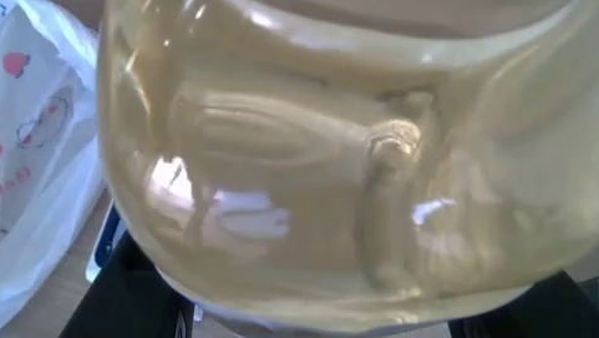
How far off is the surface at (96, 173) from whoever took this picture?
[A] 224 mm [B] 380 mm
B
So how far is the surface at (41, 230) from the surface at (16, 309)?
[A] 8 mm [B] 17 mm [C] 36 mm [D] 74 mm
D
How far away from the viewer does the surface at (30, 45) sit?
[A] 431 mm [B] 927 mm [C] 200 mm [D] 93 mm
A
